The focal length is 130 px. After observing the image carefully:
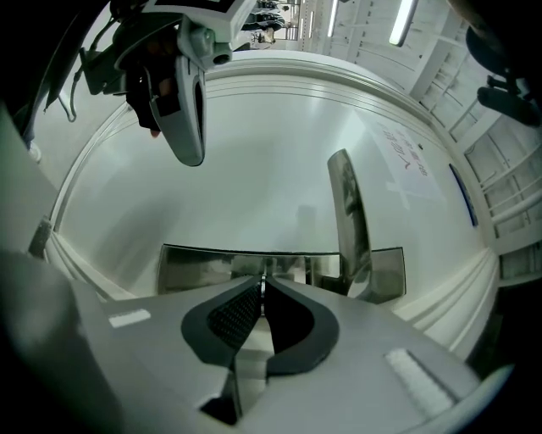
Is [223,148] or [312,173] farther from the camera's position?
[223,148]

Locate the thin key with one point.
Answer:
[262, 286]

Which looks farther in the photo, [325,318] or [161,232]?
[161,232]

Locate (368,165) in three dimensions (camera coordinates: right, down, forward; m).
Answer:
(0.182, -0.089, 0.192)

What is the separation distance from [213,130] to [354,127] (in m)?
0.320

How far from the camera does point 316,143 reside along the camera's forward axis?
0.208m

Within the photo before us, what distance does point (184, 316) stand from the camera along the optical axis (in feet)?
0.156

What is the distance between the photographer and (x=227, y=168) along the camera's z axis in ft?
0.609

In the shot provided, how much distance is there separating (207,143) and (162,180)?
10.7 cm

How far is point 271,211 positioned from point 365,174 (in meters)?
0.176

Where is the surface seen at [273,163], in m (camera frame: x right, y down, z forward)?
(0.007, -0.078, 0.189)

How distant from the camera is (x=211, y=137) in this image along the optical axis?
0.710 ft

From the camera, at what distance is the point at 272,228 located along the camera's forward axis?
15.1 centimetres

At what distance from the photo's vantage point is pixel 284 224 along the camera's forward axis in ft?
0.502

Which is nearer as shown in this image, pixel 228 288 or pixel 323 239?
pixel 228 288

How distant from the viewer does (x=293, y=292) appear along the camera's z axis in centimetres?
8.1

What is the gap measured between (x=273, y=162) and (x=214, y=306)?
188 mm

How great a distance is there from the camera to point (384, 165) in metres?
0.195
